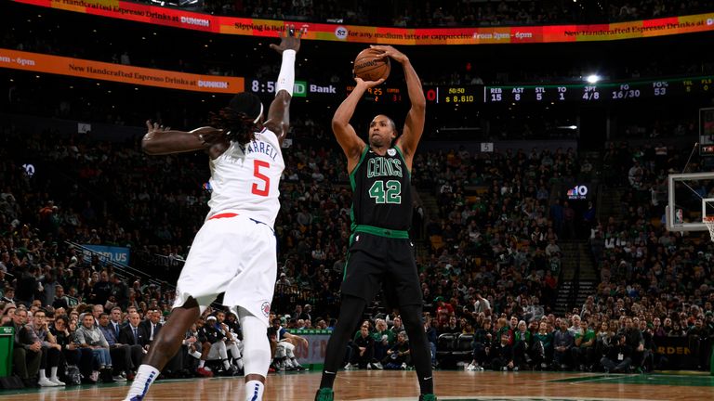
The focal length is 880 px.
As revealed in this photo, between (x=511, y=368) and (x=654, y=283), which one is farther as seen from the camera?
(x=654, y=283)

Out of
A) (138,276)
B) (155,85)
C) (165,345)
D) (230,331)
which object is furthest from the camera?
(155,85)

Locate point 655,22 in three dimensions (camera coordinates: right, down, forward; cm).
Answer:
(1225, -730, 3628)

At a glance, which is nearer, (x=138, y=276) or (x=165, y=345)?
(x=165, y=345)

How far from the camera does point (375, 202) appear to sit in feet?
22.6

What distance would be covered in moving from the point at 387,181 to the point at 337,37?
102ft

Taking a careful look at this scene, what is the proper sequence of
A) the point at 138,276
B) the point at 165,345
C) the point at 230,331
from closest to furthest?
the point at 165,345
the point at 230,331
the point at 138,276

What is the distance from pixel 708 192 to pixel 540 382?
18549mm

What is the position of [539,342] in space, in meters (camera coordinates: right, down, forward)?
(4.37, 3.39, 21.17)

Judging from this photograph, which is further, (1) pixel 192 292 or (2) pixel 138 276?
(2) pixel 138 276

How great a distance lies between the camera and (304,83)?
37.6 m

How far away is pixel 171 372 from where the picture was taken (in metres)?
16.6

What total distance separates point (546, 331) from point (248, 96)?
16.8m

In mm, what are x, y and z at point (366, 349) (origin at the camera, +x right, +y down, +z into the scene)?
(245, 3738, 22172)

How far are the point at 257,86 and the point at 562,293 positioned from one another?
15.3m

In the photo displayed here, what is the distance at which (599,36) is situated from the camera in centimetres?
3694

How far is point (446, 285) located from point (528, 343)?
665cm

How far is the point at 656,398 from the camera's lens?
10641 millimetres

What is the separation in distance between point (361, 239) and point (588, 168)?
30.8 m

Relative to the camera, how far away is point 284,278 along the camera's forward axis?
1085 inches

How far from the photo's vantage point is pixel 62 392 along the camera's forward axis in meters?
12.4

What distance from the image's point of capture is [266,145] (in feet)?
19.1

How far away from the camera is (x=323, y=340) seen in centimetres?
2188
